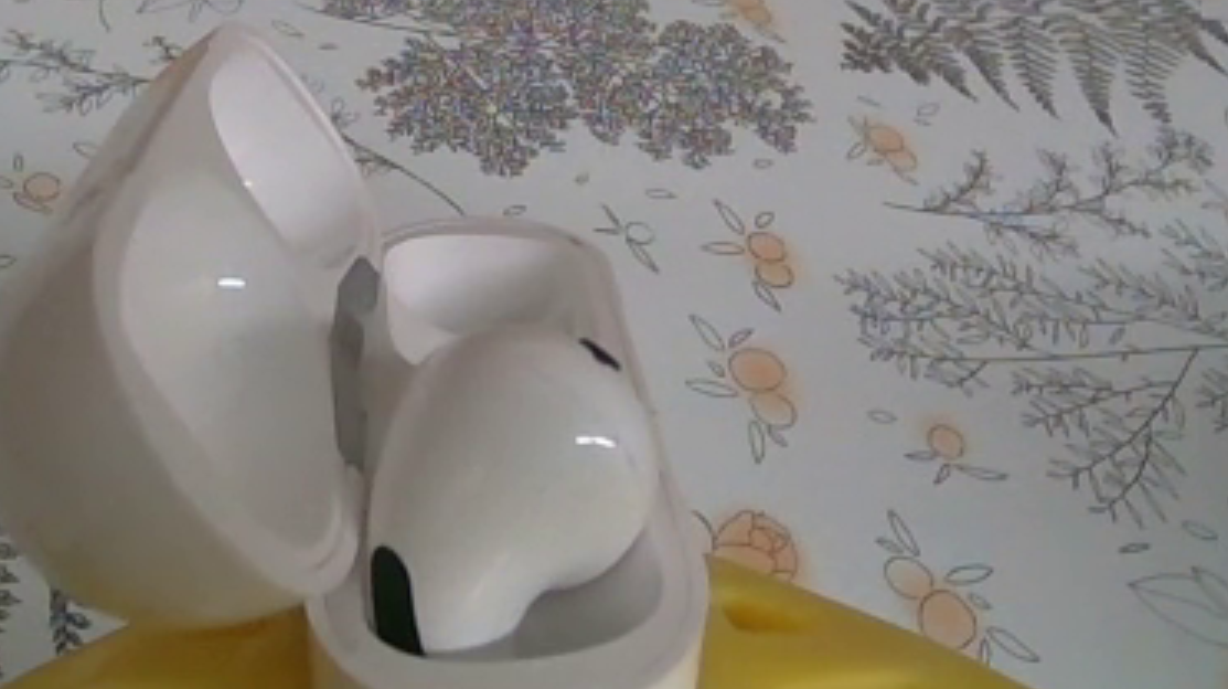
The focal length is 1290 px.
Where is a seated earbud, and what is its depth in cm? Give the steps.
Location: (514, 481)
Endpoints: (513, 329), (513, 627)
Size in the image = 627 - 329 = 298 px
True size: about 1.5 cm
Distance = focal length * true size / size in the image = 1290 * 1.5 / 298 = 6.5 cm
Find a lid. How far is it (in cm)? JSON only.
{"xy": [147, 382], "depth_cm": 6.2}
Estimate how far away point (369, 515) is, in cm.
6.9
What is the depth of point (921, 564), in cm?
25.4
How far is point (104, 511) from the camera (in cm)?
6.2
